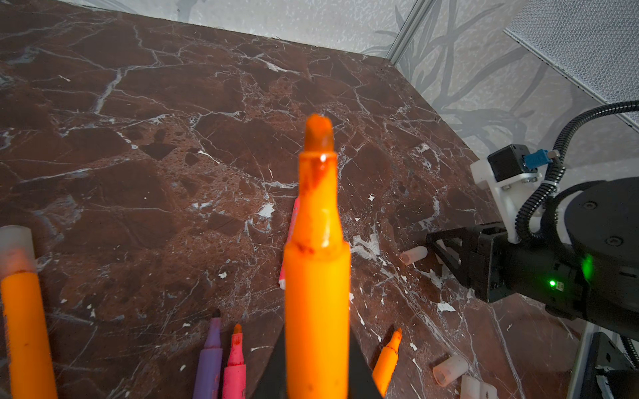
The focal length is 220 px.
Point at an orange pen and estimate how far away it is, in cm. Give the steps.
Position in the image: (316, 269)
Edge pixels: (283, 256), (350, 256)
Size in pixels = 350 − 283 = 67 px
Physical size ≈ 1.5 cm
Distance from the camera = focal length × physical size / size in pixels = 220 × 1.5 / 67 = 4.9 cm
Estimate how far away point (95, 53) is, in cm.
27.8
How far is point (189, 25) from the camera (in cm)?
38.7
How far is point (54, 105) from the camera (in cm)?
22.5
